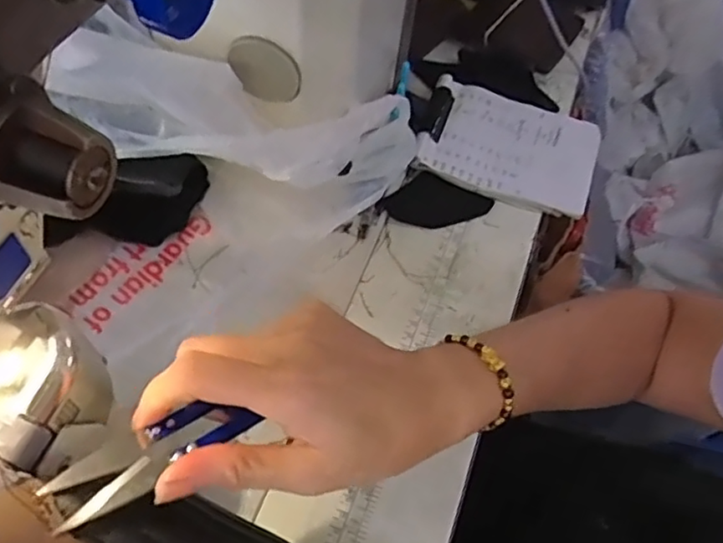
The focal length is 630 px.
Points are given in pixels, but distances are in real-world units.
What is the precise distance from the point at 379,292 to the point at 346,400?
0.225 metres

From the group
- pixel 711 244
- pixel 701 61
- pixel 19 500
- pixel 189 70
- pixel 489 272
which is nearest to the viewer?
pixel 19 500

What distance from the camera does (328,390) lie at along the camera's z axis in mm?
248

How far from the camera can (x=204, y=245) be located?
46.9 cm

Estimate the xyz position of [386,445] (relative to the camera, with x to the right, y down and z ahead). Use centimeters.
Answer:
(1.0, 7.0, 25.6)

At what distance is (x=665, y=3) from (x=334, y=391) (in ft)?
2.609

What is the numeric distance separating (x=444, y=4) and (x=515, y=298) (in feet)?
1.010

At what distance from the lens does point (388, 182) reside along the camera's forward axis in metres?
0.484

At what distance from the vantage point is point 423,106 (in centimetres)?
53.7

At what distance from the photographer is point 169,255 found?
0.468 m

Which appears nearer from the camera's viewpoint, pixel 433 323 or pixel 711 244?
pixel 433 323

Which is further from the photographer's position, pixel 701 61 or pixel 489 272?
pixel 701 61

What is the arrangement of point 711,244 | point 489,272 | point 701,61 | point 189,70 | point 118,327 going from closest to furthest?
point 189,70 < point 118,327 < point 489,272 < point 711,244 < point 701,61

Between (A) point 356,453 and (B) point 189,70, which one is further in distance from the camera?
(B) point 189,70

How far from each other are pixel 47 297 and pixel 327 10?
275 millimetres

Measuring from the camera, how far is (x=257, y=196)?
46.7 cm

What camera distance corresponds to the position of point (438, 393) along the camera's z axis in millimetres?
281

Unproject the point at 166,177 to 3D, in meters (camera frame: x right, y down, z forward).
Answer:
(-0.126, -0.061, 0.408)

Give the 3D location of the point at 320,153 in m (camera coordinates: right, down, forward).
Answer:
(-0.027, -0.077, 0.414)

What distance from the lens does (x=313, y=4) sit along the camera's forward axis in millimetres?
354

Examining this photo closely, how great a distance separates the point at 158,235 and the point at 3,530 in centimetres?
26.9

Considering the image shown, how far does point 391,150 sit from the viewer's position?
47.3 centimetres

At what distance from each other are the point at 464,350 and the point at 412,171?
240 mm
